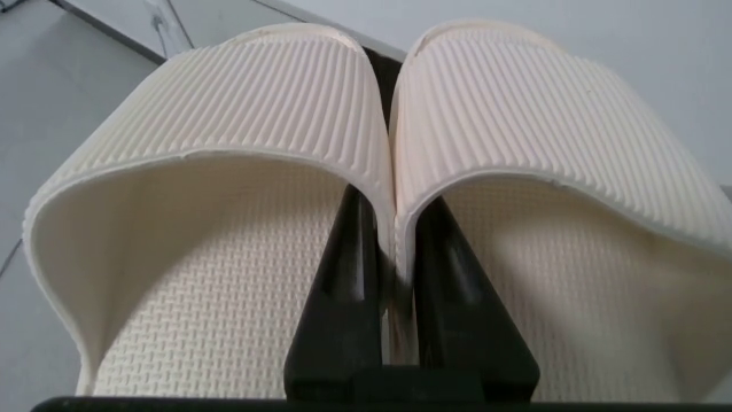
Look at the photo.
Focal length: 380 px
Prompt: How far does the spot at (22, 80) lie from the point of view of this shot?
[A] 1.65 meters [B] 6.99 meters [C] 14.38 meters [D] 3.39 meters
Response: [A] 1.65 meters

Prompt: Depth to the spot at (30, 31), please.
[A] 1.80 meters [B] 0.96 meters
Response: [A] 1.80 meters

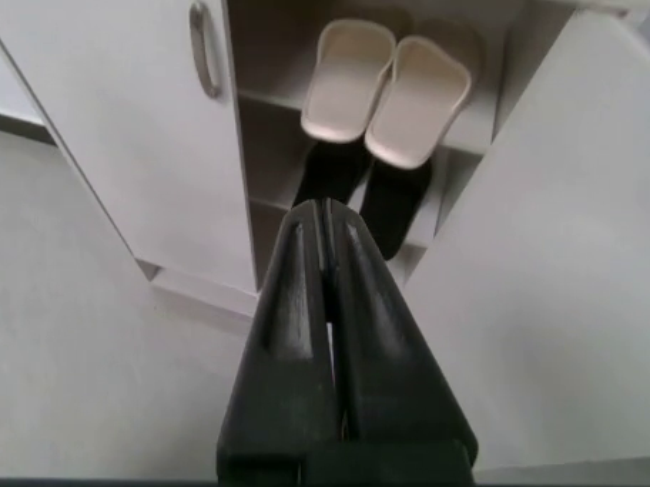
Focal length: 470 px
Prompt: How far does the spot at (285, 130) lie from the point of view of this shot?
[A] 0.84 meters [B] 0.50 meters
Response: [A] 0.84 meters

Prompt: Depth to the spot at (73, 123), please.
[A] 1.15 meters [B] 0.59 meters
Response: [B] 0.59 meters

